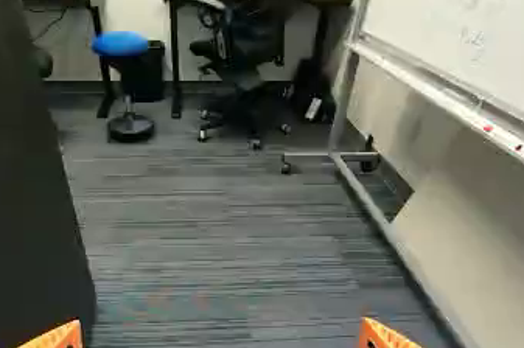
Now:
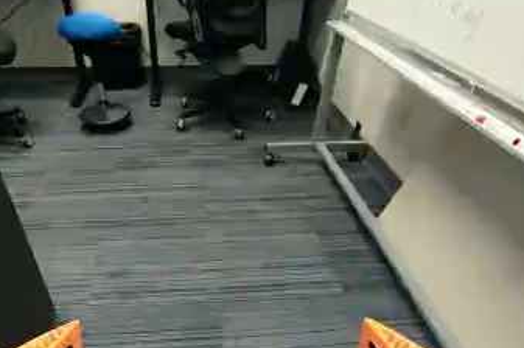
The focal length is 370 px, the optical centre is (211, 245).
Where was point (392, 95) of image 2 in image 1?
[404, 109]
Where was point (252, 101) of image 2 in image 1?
[268, 114]
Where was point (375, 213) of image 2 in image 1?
[388, 219]
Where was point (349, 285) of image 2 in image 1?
[363, 283]
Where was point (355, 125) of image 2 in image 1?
[367, 137]
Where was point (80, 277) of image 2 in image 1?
[111, 272]
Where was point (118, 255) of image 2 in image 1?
[148, 252]
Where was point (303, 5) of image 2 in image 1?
[318, 26]
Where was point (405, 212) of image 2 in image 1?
[415, 217]
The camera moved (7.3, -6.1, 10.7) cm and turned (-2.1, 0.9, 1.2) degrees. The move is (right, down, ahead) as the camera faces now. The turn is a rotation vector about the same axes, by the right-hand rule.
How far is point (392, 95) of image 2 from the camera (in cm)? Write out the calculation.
Same point in image 1: (404, 109)
Lens distortion: small
Without the rotation = (404, 109) rotated by (2.1, -0.9, -1.2) degrees = (396, 91)
Shift in x = 396 − 392 = 4 px, too small to triangulate
Depth ≈ 174.5 cm
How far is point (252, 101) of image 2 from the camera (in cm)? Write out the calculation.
Same point in image 1: (268, 114)
Lens distortion: small
Without the rotation = (268, 114) rotated by (2.1, -0.9, -1.2) degrees = (260, 98)
Shift in x = 260 − 252 = 8 px, too small to triangulate
Depth ≈ 269.0 cm
